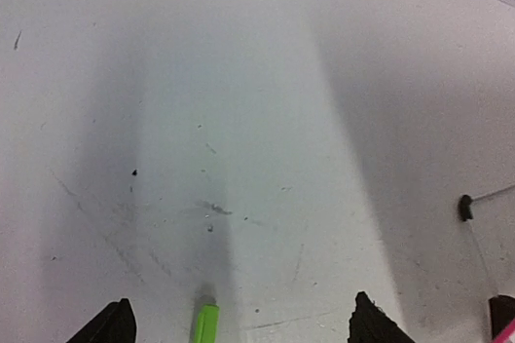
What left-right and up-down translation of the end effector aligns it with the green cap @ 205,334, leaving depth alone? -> Left: 2.5 cm, down: 10.3 cm.
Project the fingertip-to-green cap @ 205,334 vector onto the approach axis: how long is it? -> 5.9 cm.
